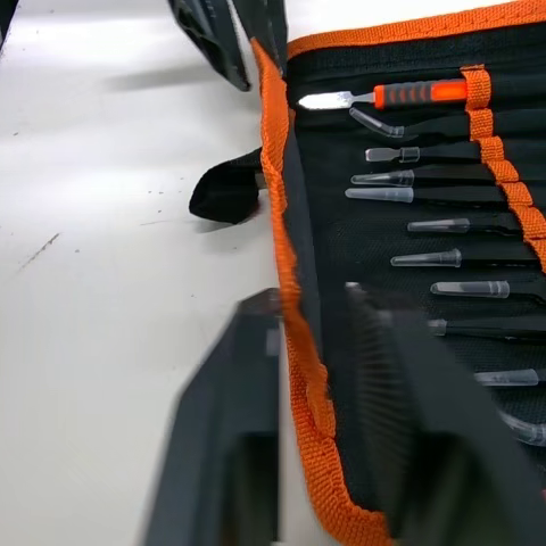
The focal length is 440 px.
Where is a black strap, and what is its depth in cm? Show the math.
Location: (225, 192)
Endpoints: (199, 181), (257, 187)
Span in the image = √((257 - 199)² + (187 - 181)²) = 58 px
True span ≈ 2.2 cm
Distance = focal length × true span / span in the image = 440 × 2.2 / 58 = 16.7 cm
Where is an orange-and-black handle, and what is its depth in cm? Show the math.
Location: (393, 96)
Endpoints: (375, 97), (466, 88)
Span in the image = √((466 - 375)² + (97 - 88)²) = 91 px
True span ≈ 3.9 cm
Distance = focal length × true span / span in the image = 440 × 3.9 / 91 = 18.9 cm
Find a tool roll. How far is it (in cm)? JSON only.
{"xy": [489, 207], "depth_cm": 16.5}
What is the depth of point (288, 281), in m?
0.11
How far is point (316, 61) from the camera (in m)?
0.21
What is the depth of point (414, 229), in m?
0.16
